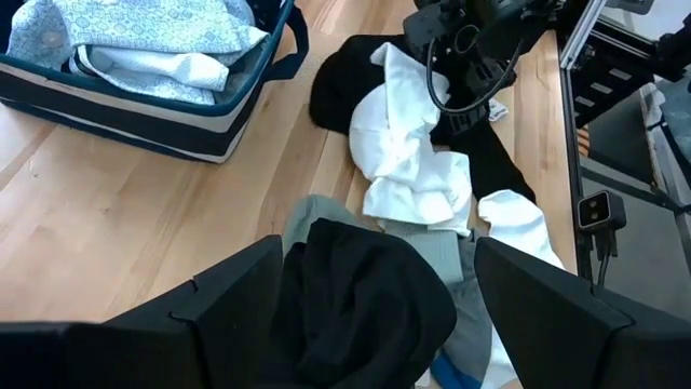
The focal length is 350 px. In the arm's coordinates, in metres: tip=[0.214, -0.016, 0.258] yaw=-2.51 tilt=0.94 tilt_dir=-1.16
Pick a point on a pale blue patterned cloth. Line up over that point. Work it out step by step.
Pale blue patterned cloth: at (72, 31)
Spot straight below the gripper: (287, 353)
Gap right in the image ~ -0.179 m
Gap up in the image ~ 0.178 m
Image right, in the arm's axes = (cos(yaw), sin(yaw)) = (cos(-2.51), sin(-2.51)) = (-0.807, -0.590)
Image up, in the arm's axes = (-sin(yaw), cos(yaw)) = (0.590, -0.807)
Move = gap right * image right + gap up * image up = -0.179 * (-0.807, -0.590) + 0.178 * (0.590, -0.807) = (0.249, -0.038) m
Target = tip + move = (0.214, -0.016) + (0.249, -0.038) = (0.463, -0.054) m
Distance to move = sqrt(0.249**2 + (-0.038)**2) = 0.252 m
Already lined up (within 0.02 m)? 0.252 >= 0.02, so no
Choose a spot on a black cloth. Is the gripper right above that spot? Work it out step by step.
Black cloth: at (365, 317)
Spot straight below the gripper: (287, 353)
Gap right in the image ~ 0.053 m
Gap up in the image ~ 0.023 m
Image right, in the arm's axes = (cos(yaw), sin(yaw)) = (cos(-2.51), sin(-2.51)) = (-0.807, -0.590)
Image up, in the arm's axes = (-sin(yaw), cos(yaw)) = (0.590, -0.807)
Move = gap right * image right + gap up * image up = 0.053 * (-0.807, -0.590) + 0.023 * (0.590, -0.807) = (-0.029, -0.050) m
Target = tip + move = (0.214, -0.016) + (-0.029, -0.050) = (0.185, -0.066) m
Distance to move = sqrt((-0.029)**2 + (-0.050)**2) = 0.058 m
Lined up (within 0.02 m)? 0.058 >= 0.02, so no
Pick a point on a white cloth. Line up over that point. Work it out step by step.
White cloth: at (418, 193)
Spot straight below the gripper: (287, 353)
Gap right in the image ~ 0.131 m
Gap up in the image ~ 0.171 m
Image right, in the arm's axes = (cos(yaw), sin(yaw)) = (cos(-2.51), sin(-2.51)) = (-0.807, -0.590)
Image up, in the arm's axes = (-sin(yaw), cos(yaw)) = (0.590, -0.807)
Move = gap right * image right + gap up * image up = 0.131 * (-0.807, -0.590) + 0.171 * (0.590, -0.807) = (-0.005, -0.215) m
Target = tip + move = (0.214, -0.016) + (-0.005, -0.215) = (0.209, -0.231) m
Distance to move = sqrt((-0.005)**2 + (-0.215)**2) = 0.215 m
Already lined up (within 0.02 m)? 0.215 >= 0.02, so no
